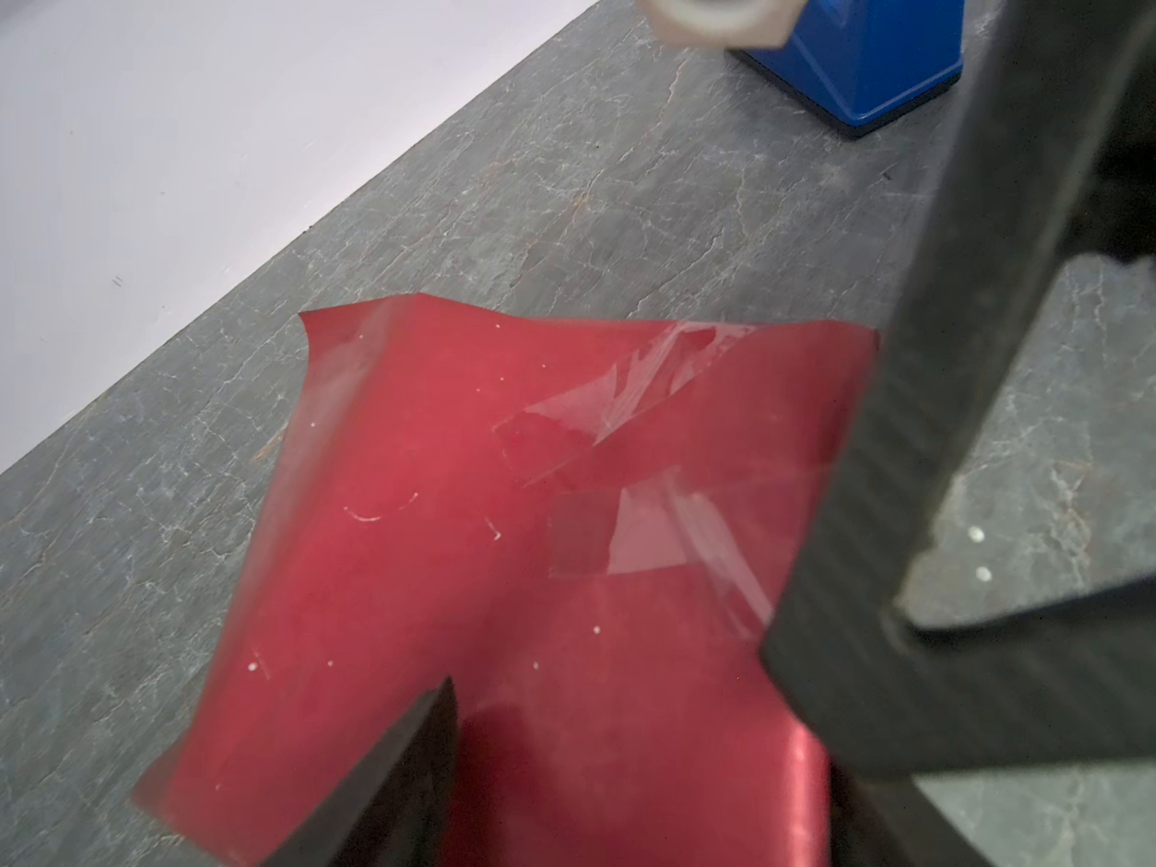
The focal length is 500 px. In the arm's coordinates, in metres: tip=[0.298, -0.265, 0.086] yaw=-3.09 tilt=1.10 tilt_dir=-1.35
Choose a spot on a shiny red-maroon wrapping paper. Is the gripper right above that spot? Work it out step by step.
Shiny red-maroon wrapping paper: pixel (543, 495)
Going straight down, the gripper lands at: (609, 723)
Error right in the picture ≈ -0.013 m
Error up in the picture ≈ 0.043 m
Picture right, in the arm's axes = (cos(yaw), sin(yaw)) = (cos(-3.09), sin(-3.09)) = (-0.999, -0.052)
Picture up, in the arm's axes = (-sin(yaw), cos(yaw)) = (0.052, -0.999)
Move = error right × picture right + error up × picture up = -0.013 × (-0.999, -0.052) + 0.043 × (0.052, -0.999) = (0.015, -0.042) m
Goal = tip + move = (0.298, -0.265) + (0.015, -0.042) = (0.313, -0.307) m
Distance to move = √(0.015² + (-0.042)²) = 0.045 m
Lined up (within 0.02 m)? 0.045 ≥ 0.02, so no
